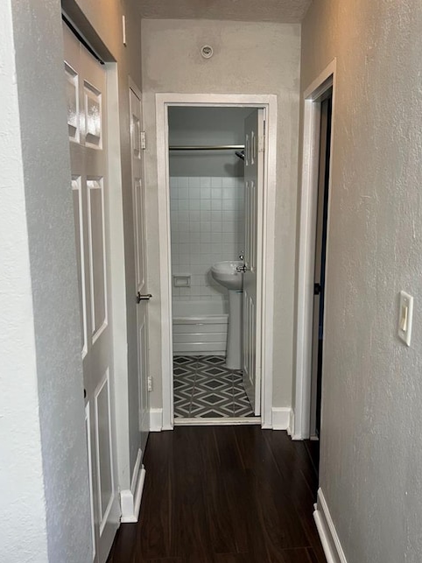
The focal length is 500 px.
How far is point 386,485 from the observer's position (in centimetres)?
140

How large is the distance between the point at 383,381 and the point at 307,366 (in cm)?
156

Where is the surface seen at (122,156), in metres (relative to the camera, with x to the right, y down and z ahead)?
(-0.37, -0.52, 2.12)

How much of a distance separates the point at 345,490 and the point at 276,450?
1092 millimetres

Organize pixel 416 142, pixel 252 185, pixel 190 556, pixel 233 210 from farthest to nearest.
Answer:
pixel 233 210 → pixel 252 185 → pixel 190 556 → pixel 416 142

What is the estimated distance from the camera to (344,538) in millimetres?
1864

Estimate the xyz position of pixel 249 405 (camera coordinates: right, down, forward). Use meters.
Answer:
(0.27, 0.87, 3.49)

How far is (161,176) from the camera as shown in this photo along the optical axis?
9.62 feet

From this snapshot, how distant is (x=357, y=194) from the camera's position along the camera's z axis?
173 centimetres

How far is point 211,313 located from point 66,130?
3800mm

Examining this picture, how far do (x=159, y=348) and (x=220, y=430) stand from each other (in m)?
0.65

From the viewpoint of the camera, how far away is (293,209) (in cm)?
299

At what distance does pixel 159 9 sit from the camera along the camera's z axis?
262 centimetres

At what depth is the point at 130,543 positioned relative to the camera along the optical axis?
2.17 metres

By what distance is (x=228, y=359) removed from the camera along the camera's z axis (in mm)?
4198

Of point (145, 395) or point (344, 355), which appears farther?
point (145, 395)

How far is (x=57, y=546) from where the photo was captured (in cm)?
112

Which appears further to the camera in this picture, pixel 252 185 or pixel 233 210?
pixel 233 210

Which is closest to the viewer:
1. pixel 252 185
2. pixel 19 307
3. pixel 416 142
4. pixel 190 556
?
pixel 19 307

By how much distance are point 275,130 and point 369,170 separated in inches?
55.9

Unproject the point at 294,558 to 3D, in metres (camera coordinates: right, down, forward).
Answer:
(0.35, 1.15, 2.07)

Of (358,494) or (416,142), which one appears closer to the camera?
(416,142)

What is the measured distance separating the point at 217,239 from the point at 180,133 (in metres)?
1.11
